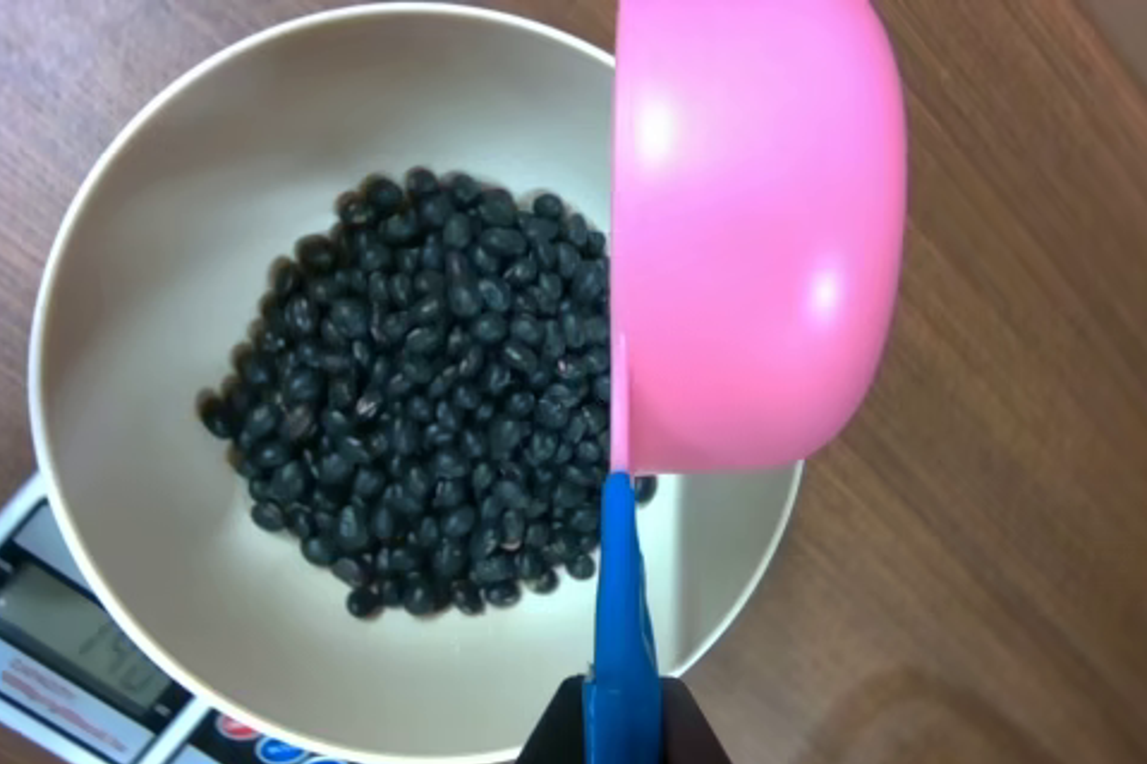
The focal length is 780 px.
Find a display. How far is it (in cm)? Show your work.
Pixel: (41, 611)
Endpoints: (4, 589), (162, 694)
Apparent size = sqrt((162 - 4)^2 + (694 - 589)^2) = 190 px
True size ≈ 5.2 cm
Distance from the camera = focal length * true size / apparent size = 780 * 5.2 / 190 = 21.3 cm
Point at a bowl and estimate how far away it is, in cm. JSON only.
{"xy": [372, 87], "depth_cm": 18.6}
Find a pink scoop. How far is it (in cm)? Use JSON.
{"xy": [760, 118], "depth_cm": 9.2}
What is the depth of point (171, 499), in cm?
18.7
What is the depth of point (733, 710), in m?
0.304
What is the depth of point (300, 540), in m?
0.212
